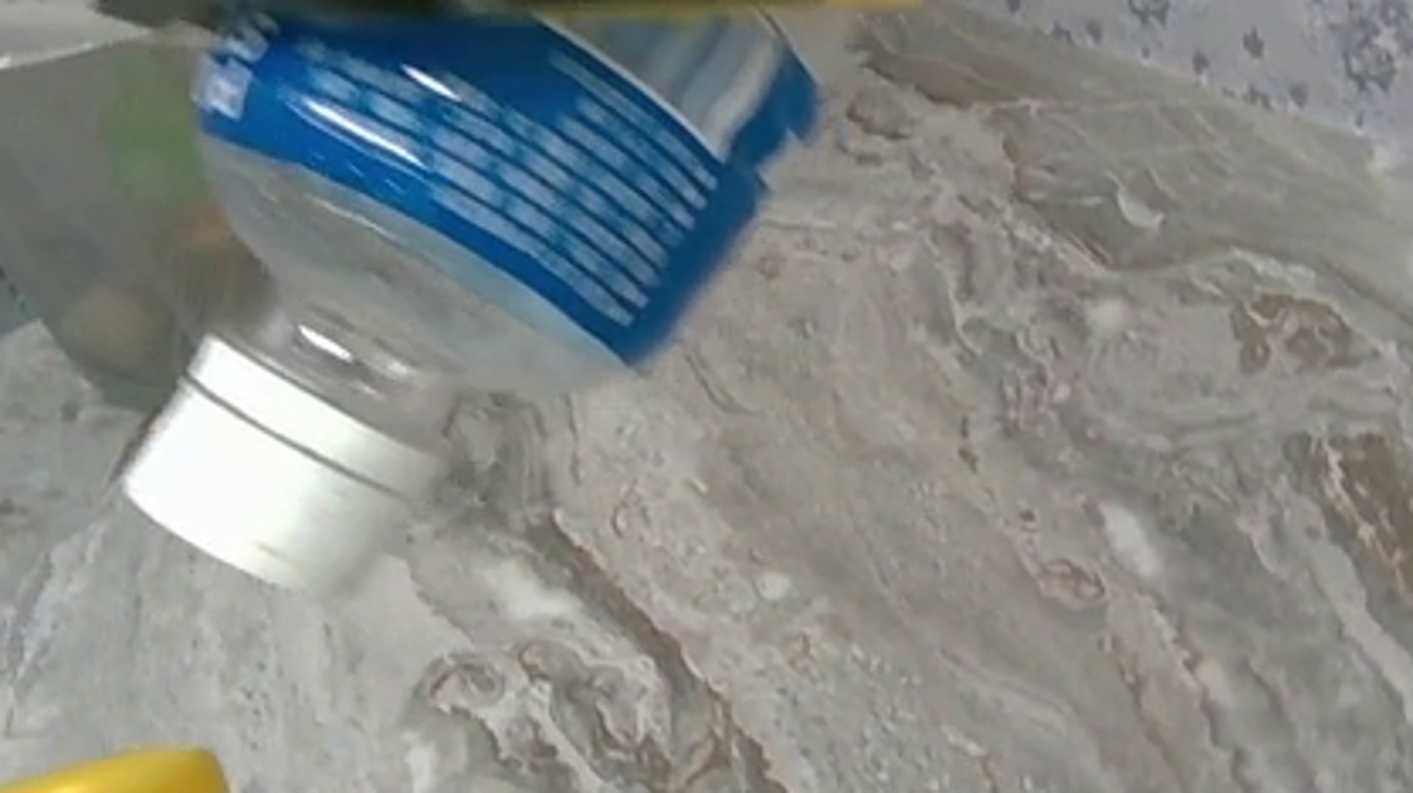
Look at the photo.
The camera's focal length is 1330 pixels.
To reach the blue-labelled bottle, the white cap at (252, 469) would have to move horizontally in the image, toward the right.
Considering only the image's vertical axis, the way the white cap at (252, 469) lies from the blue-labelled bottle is down.
